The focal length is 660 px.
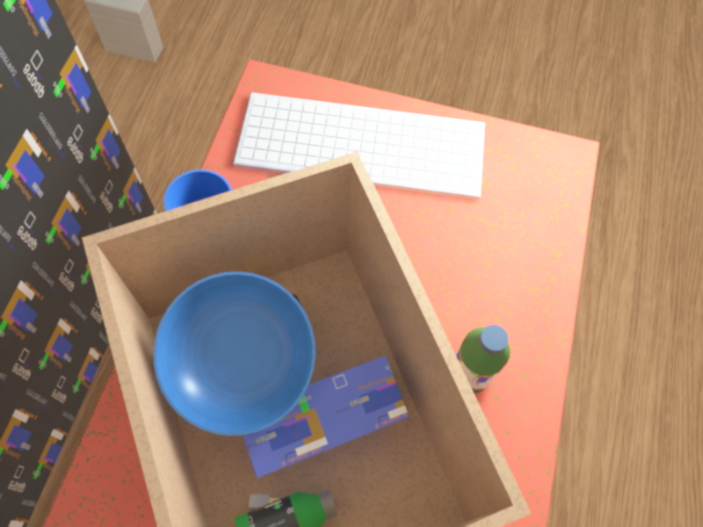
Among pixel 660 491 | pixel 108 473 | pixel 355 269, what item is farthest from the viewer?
pixel 660 491

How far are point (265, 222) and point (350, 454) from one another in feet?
0.971

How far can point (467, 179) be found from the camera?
953 millimetres

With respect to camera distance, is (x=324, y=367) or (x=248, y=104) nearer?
(x=324, y=367)

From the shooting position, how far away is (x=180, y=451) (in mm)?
745

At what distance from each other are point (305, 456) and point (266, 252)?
253 millimetres

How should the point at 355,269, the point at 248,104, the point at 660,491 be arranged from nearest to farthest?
the point at 355,269
the point at 248,104
the point at 660,491

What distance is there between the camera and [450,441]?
71.4cm

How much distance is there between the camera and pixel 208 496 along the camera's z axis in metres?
0.774

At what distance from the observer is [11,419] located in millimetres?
1271

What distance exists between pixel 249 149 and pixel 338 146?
0.130 metres

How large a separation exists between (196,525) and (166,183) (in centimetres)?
129.0

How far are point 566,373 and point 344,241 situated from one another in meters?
0.335

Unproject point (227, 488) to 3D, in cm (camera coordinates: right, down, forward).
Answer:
(-14.6, 26.4, 77.9)

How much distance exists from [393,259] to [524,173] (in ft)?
1.262

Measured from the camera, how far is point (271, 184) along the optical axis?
703 mm

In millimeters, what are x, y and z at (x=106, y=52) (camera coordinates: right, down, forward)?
(-740, -639, 2007)

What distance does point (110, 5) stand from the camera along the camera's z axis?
182.2 cm

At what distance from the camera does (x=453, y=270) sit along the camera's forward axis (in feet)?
2.989

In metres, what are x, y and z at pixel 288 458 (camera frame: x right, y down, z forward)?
(-0.069, 0.213, 0.726)

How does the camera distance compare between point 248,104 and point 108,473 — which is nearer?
point 108,473

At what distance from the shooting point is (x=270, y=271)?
88.2cm

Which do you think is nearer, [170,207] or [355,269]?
[170,207]
